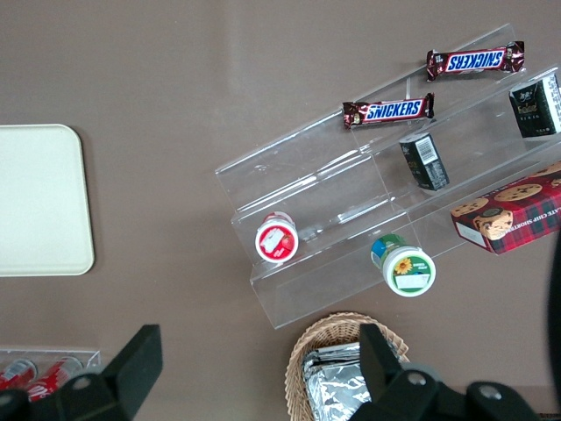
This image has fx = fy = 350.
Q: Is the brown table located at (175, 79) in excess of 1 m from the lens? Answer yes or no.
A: no
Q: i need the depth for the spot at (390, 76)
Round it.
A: 0.55 m
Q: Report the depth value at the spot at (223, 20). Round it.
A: 0.54 m
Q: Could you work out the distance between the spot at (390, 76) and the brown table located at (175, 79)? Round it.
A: 0.34 m
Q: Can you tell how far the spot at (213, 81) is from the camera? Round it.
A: 0.55 m
